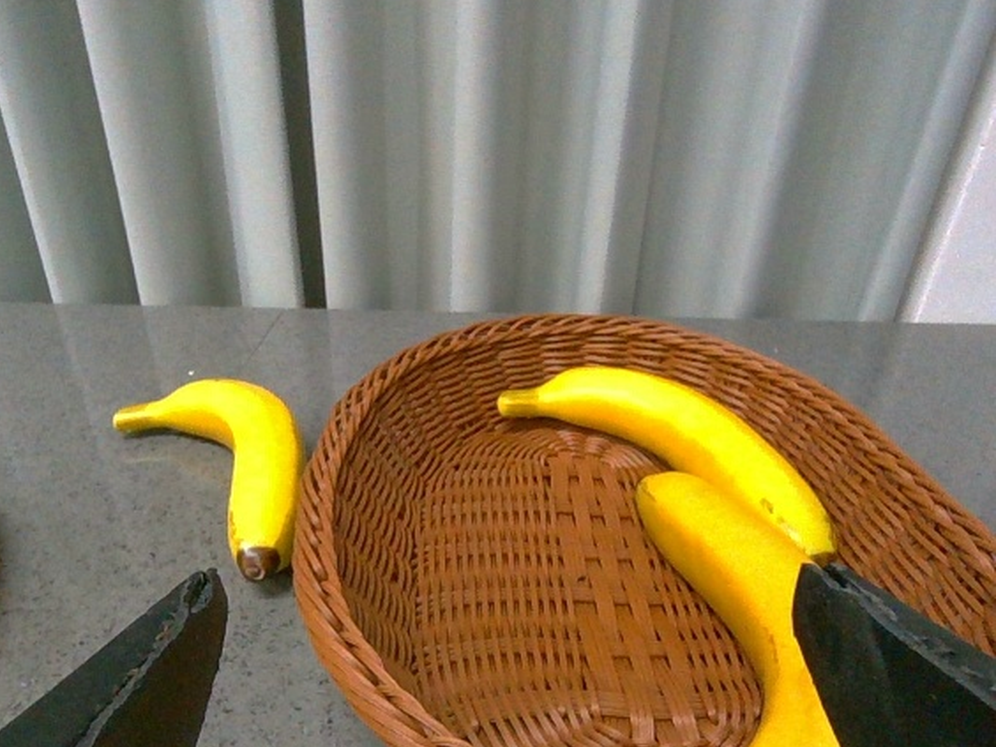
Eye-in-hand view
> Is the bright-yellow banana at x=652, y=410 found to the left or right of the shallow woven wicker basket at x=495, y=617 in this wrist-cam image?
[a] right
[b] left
a
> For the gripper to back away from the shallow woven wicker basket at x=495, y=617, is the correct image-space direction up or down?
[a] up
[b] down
a
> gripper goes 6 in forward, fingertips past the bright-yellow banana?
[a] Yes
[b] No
b
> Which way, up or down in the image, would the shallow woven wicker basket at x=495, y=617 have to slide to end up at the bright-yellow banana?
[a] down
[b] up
b
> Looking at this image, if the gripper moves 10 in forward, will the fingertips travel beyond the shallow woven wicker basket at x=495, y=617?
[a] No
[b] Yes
b
